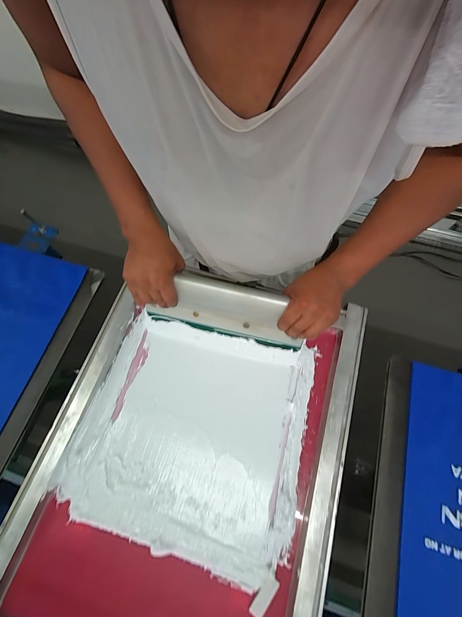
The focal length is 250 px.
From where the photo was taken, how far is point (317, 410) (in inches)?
17.80

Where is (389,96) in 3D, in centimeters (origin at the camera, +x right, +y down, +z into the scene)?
(9.5, -12.7, 15.1)

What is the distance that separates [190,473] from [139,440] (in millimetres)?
103

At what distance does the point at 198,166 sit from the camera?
0.24m

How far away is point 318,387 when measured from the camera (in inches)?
18.39

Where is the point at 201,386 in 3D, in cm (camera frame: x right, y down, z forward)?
(-5.4, 14.4, 46.5)

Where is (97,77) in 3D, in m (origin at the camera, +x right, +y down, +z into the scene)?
(-0.106, -0.183, 0.200)

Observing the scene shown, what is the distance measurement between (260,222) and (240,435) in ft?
1.17

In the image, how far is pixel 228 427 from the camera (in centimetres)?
44.5

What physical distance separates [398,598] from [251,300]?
487 millimetres

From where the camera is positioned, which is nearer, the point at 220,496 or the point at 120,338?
the point at 220,496

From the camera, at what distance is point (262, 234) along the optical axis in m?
0.31

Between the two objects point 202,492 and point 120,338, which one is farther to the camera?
point 120,338

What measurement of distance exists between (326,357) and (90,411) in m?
0.45

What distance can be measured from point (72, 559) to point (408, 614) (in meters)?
0.50

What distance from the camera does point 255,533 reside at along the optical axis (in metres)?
0.39

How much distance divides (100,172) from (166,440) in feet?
1.46

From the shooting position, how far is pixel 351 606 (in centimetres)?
37.0

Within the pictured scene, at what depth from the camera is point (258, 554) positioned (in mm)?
380

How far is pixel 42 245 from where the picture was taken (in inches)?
23.38

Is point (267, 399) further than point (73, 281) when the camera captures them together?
No
